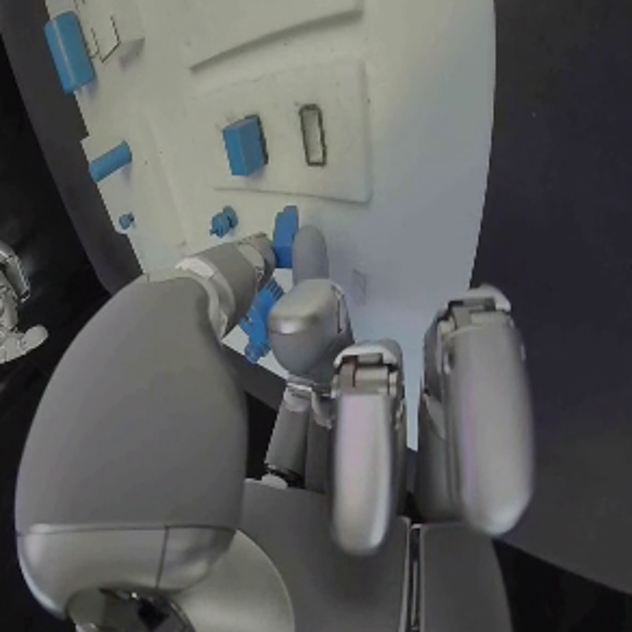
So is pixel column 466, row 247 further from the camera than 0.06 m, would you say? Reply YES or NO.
YES
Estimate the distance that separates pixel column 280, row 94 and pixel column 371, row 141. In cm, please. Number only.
4.6
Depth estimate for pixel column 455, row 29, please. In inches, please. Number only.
3.3
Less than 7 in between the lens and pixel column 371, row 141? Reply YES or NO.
YES
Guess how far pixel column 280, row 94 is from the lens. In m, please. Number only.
0.126
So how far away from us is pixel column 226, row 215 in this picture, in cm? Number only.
19.8
